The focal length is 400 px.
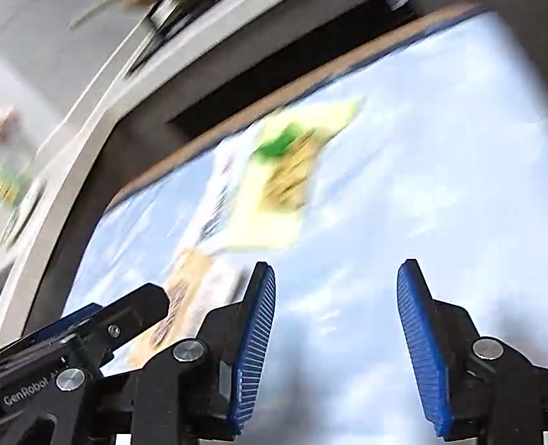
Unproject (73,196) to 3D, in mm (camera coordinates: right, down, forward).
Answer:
(-404, -40, 738)

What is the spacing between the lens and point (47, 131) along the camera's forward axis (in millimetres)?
959

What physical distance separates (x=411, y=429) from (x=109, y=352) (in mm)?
146

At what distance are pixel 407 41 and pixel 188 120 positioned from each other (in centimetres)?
62.2

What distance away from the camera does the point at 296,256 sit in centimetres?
29.8

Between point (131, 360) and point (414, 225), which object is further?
point (131, 360)

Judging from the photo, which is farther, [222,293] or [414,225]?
[222,293]

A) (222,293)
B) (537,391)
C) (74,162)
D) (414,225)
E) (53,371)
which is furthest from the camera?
(74,162)

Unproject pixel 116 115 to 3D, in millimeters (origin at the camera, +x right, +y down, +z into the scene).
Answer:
(-370, -235, 863)

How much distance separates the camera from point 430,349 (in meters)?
0.080

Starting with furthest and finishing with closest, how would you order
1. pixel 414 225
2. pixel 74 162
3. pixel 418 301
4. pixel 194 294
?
pixel 74 162 → pixel 194 294 → pixel 414 225 → pixel 418 301

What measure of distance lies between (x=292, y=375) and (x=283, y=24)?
608mm

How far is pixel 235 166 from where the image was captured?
430mm

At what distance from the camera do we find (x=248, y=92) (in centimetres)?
79.1

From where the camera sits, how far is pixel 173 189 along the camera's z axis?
0.525m

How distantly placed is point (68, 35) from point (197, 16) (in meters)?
0.462

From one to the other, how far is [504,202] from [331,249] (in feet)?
0.395

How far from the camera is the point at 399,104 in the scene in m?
0.309

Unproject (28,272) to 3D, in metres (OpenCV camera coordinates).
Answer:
(-0.441, 0.101, 0.623)

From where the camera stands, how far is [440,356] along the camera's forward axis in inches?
3.00

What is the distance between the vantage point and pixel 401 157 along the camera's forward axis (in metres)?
0.275

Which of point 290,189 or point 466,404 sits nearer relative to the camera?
point 466,404

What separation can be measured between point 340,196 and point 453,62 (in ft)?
0.486
